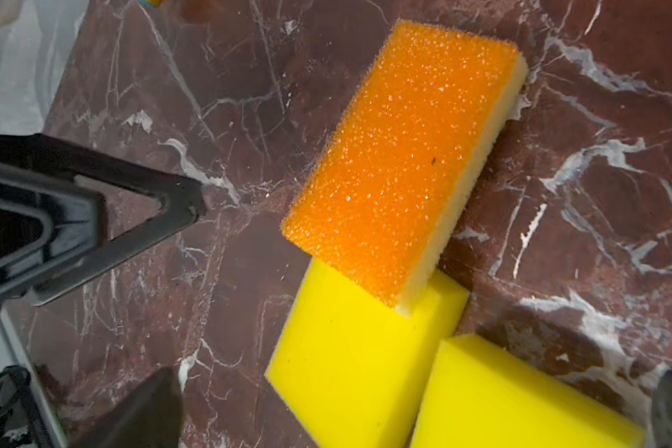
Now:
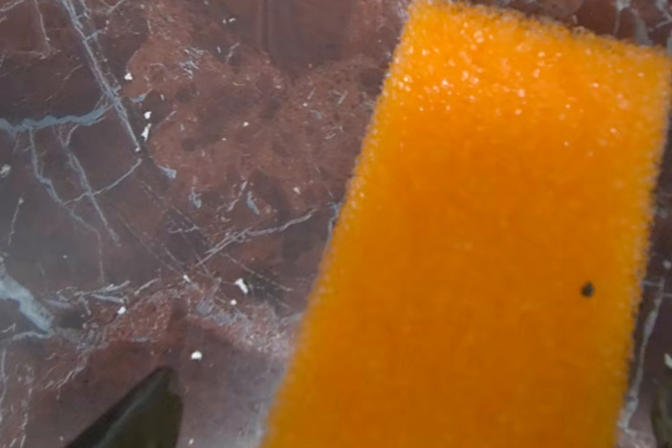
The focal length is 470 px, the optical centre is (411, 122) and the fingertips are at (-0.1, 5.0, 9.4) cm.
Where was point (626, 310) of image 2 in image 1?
[452, 173]
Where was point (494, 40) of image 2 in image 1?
[426, 40]
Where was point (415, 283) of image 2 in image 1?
[360, 157]
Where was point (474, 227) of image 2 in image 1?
[391, 132]
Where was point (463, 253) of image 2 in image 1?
[383, 144]
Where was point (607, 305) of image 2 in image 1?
[440, 170]
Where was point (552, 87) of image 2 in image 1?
[445, 61]
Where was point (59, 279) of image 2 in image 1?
[245, 178]
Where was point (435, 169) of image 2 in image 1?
[383, 105]
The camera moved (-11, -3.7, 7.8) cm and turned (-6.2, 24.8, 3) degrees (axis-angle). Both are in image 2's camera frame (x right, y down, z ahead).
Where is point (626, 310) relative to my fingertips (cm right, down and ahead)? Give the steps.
Same point in image 1: (452, 173)
Lens distortion: small
Without the rotation = (452, 173) rotated by (6.2, -24.8, -3) degrees = (243, 126)
Disparity in x = 243 - 626 = -383 px
Pixels from centre = 243 - 411 = -168 px
Depth = (focal length · move right - pixels from centre · move ahead) / disparity = (470 · (-11) - (-168) · 7.8) / (-383) = (-5170 - (-1310.4)) / (-383) = -3859.6 / (-383) = 10.1 cm
Right of the camera ≈ 4.6 cm
Down from the camera ≈ 3.8 cm
Offset = (right, down, depth) - fingertips = (4.6, 3.8, 10.1) - (-0.1, 5.0, 9.4) = (4.7, -1.2, 0.7) cm
Is that point where the fingertips would close? maybe
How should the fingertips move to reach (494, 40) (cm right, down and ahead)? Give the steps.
Same point in image 1: (426, 40)
Lens distortion: small
Without the rotation = (426, 40) rotated by (6.2, -24.8, -3) degrees = (203, -19)
Disparity in x = 203 - 494 = -291 px
Pixels from centre = 203 - 411 = -208 px
Depth = (focal length · move right - pixels from centre · move ahead) / disparity = (470 · (-11) - (-208) · 7.8) / (-291) = (-5170 - (-1622.4)) / (-291) = -3547.6 / (-291) = 12.2 cm
Right of the camera = (x - centre x) · depth / focal length = (494 - 411) · 12.2 / 470 = 2.2 cm
Down from the camera = (y - centre y) · depth / focal length = (40 - 122) · 12.2 / 470 = -2.1 cm
Offset = (right, down, depth) - fingertips = (2.2, -2.1, 12.2) - (-0.1, 5.0, 9.4) = (2.3, -7.1, 2.8) cm
Is that point where the fingertips would close? no
